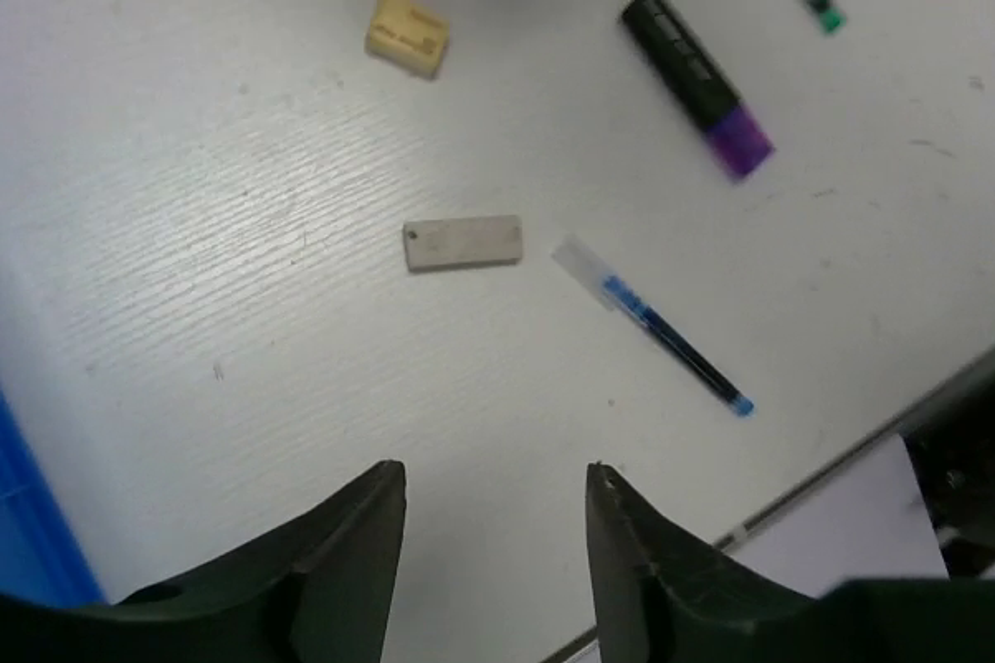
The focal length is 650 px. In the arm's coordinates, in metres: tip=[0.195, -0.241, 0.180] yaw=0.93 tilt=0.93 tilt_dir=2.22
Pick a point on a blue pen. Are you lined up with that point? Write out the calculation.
Blue pen: at (582, 263)
Where the gripper would land if lowered vertically: (388, 437)
Error right in the image ≈ 0.095 m
Error up in the image ≈ 0.086 m
Image right, in the arm's axes = (cos(yaw), sin(yaw)) = (cos(0.93), sin(0.93)) = (0.598, 0.802)
Image up, in the arm's axes = (-sin(yaw), cos(yaw)) = (-0.802, 0.598)
Move = error right · image right + error up · image up = 0.095 · (0.598, 0.802) + 0.086 · (-0.802, 0.598) = (-0.012, 0.128) m
New position = tip + move = (0.195, -0.241) + (-0.012, 0.128) = (0.183, -0.113) m
Length of the move = √((-0.012)² + 0.128²) = 0.129 m
Lined up (within 0.02 m)? 0.129 ≥ 0.02, so no
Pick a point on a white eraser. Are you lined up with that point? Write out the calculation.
White eraser: at (465, 240)
Where the gripper would land if lowered vertically: (388, 437)
Error right in the image ≈ 0.032 m
Error up in the image ≈ 0.090 m
Image right, in the arm's axes = (cos(yaw), sin(yaw)) = (cos(0.93), sin(0.93)) = (0.598, 0.802)
Image up, in the arm's axes = (-sin(yaw), cos(yaw)) = (-0.802, 0.598)
Move = error right · image right + error up · image up = 0.032 · (0.598, 0.802) + 0.090 · (-0.802, 0.598) = (-0.053, 0.079) m
New position = tip + move = (0.195, -0.241) + (-0.053, 0.079) = (0.142, -0.162) m
Length of the move = √((-0.053)² + 0.079²) = 0.095 m
Lined up (within 0.02 m)? 0.095 ≥ 0.02, so no
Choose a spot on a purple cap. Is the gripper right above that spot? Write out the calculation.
Purple cap: at (736, 139)
Where the gripper would land if lowered vertically: (388, 437)
Error right in the image ≈ 0.174 m
Error up in the image ≈ 0.153 m
Image right, in the arm's axes = (cos(yaw), sin(yaw)) = (cos(0.93), sin(0.93)) = (0.598, 0.802)
Image up, in the arm's axes = (-sin(yaw), cos(yaw)) = (-0.802, 0.598)
Move = error right · image right + error up · image up = 0.174 · (0.598, 0.802) + 0.153 · (-0.802, 0.598) = (-0.019, 0.231) m
New position = tip + move = (0.195, -0.241) + (-0.019, 0.231) = (0.176, -0.010) m
Length of the move = √((-0.019)² + 0.231²) = 0.232 m
Lined up (within 0.02 m)? 0.232 ≥ 0.02, so no
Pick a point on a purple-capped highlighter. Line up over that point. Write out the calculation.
Purple-capped highlighter: at (670, 33)
Where the gripper would land if lowered vertically: (388, 437)
Error right in the image ≈ 0.135 m
Error up in the image ≈ 0.200 m
Image right, in the arm's axes = (cos(yaw), sin(yaw)) = (cos(0.93), sin(0.93)) = (0.598, 0.802)
Image up, in the arm's axes = (-sin(yaw), cos(yaw)) = (-0.802, 0.598)
Move = error right · image right + error up · image up = 0.135 · (0.598, 0.802) + 0.200 · (-0.802, 0.598) = (-0.080, 0.228) m
New position = tip + move = (0.195, -0.241) + (-0.080, 0.228) = (0.115, -0.013) m
Length of the move = √((-0.080)² + 0.228²) = 0.242 m
Lined up to begin with (within 0.02 m)? 0.242 ≥ 0.02, so no
